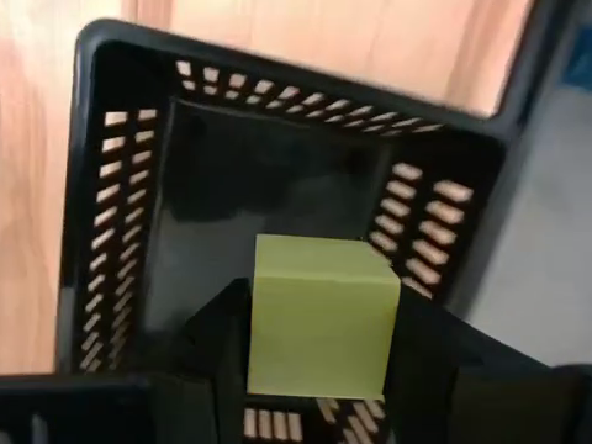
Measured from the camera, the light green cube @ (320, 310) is 8.5 cm away.
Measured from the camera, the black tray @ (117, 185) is 11.7 cm away.
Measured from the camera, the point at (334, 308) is 8.5 cm away.
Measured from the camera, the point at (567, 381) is 4.2 cm away.
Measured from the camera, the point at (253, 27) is 13.8 cm away.
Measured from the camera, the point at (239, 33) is 13.8 cm away.
